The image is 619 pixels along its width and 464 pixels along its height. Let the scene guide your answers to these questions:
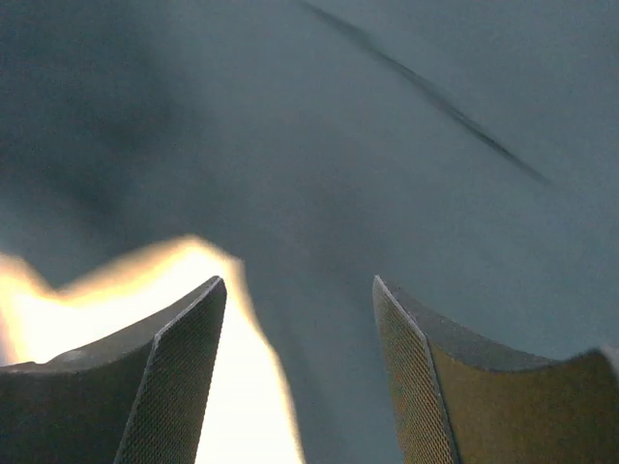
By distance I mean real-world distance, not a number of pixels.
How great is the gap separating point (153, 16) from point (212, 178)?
120mm

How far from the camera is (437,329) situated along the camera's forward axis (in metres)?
0.091

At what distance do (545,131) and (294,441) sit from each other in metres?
0.256

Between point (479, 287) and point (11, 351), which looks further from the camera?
point (11, 351)

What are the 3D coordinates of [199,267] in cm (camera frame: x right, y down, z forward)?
(-7.7, 2.2, 26.2)

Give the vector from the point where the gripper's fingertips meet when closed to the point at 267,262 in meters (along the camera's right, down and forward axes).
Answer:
(-0.024, -0.001, 0.107)

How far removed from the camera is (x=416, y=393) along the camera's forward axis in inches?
3.61

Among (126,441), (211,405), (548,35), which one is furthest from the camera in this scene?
(211,405)

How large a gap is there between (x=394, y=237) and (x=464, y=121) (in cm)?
8.4

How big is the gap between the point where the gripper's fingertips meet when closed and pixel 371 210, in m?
0.112

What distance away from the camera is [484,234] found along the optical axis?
9.36 inches

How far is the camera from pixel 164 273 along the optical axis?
26.5 cm

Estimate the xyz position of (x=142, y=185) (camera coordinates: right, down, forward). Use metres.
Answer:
(-0.118, -0.035, 0.266)

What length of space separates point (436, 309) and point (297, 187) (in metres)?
0.119

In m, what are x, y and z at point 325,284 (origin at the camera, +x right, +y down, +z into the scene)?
(0.009, 0.033, 0.251)

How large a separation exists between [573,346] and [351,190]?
0.167 metres

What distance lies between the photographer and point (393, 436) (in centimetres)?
24.8

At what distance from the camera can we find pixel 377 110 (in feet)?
0.802

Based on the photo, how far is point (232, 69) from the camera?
0.256 meters

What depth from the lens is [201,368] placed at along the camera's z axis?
0.118 metres

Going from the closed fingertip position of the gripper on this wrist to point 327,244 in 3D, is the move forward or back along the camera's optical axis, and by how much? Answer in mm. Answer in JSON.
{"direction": "forward", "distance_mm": 101}

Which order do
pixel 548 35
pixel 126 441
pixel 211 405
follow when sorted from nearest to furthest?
1. pixel 126 441
2. pixel 548 35
3. pixel 211 405

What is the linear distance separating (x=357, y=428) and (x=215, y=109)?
0.233 m

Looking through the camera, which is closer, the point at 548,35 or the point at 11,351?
the point at 548,35

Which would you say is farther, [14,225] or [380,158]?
[14,225]

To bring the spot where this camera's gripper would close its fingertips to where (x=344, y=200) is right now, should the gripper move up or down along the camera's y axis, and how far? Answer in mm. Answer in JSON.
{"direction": "up", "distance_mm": 41}

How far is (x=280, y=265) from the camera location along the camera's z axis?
10.02 inches
